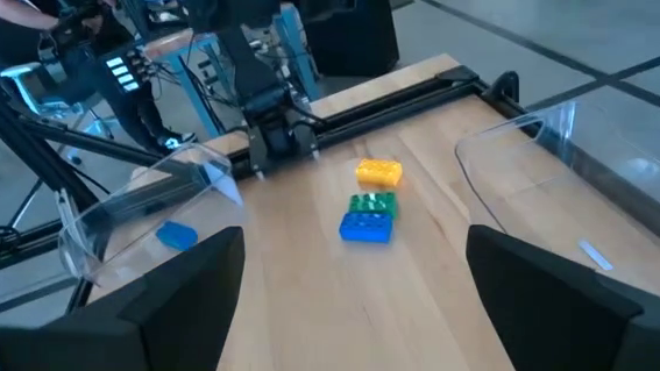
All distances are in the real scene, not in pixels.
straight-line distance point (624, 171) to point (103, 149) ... 73.1 centimetres.
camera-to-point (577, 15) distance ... 260.8 centimetres.
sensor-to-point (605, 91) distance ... 192.5 centimetres.
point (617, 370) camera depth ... 6.1 centimetres.
